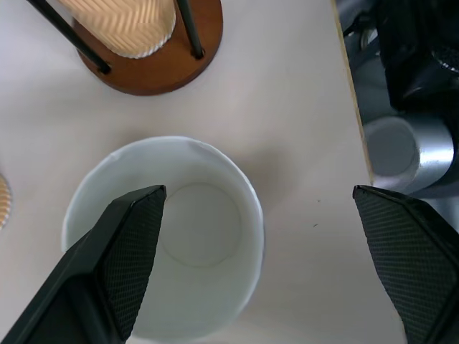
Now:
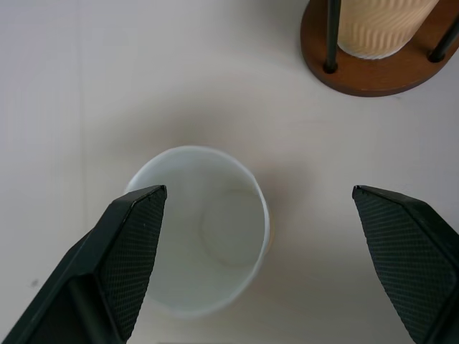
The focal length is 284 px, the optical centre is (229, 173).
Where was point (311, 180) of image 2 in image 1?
[70, 164]
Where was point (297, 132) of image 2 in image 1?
[67, 114]
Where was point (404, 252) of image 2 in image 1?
on the gripper
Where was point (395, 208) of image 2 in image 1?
on the gripper
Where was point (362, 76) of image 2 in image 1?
[131, 65]
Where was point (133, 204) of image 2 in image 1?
on the gripper
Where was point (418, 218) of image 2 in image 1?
on the gripper
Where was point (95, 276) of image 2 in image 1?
on the gripper
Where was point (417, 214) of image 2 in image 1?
on the gripper
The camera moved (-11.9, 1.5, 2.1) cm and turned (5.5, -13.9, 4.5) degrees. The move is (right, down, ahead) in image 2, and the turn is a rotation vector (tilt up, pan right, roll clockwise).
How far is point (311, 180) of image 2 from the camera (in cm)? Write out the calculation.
Match in image 1: (70, 164)
Lens distortion: small
With the camera's turn undone = (70, 164) rotated by (-5.5, 13.9, -4.5) degrees = (152, 200)
Parallax in x = 152 - 311 = -159 px
Pixels from centre = 152 - 229 = -77 px
Depth = (focal length * move right - pixels from centre * move ahead) / parallax = (284 * (-11.9) - (-77) * 2.1) / (-159) = (-3379.6 - (-161.7)) / (-159) = -3217.9 / (-159) = 20.2 cm
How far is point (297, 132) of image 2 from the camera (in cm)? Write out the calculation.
Match in image 1: (67, 114)
Lens distortion: small
With the camera's turn undone = (67, 114) rotated by (-5.5, 13.9, -4.5) degrees = (147, 155)
Parallax in x = 147 - 297 = -150 px
Pixels from centre = 147 - 229 = -82 px
Depth = (focal length * move right - pixels from centre * move ahead) / parallax = (284 * (-11.9) - (-82) * 2.1) / (-150) = (-3379.6 - (-172.2)) / (-150) = -3207.4 / (-150) = 21.4 cm
